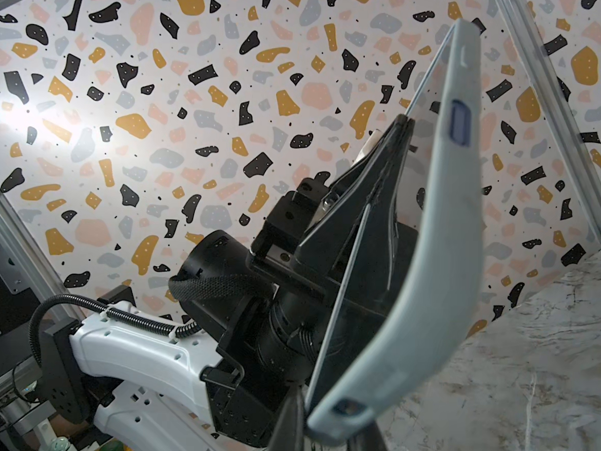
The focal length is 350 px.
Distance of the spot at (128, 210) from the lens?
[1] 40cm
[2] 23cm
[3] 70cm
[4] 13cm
[3]
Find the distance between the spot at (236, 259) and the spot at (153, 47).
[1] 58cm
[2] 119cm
[1]
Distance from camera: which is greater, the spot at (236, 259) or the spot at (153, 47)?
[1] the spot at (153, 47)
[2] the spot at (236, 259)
[1]
